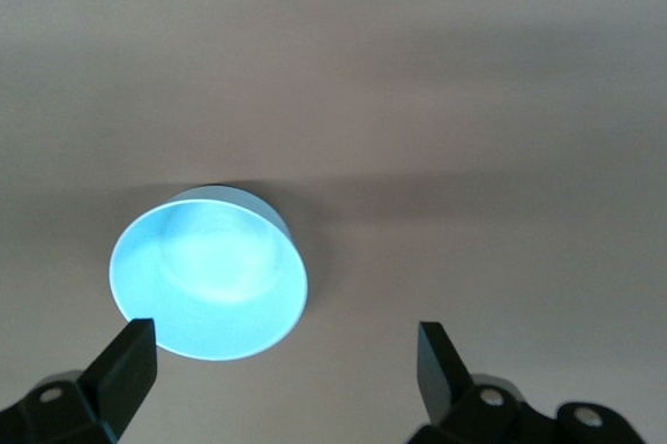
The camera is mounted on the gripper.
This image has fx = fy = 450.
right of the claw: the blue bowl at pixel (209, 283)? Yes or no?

no

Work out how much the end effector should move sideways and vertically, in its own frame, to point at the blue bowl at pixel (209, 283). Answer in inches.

2.7 in left, 1.6 in down

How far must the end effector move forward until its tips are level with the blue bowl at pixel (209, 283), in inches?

6.1 in

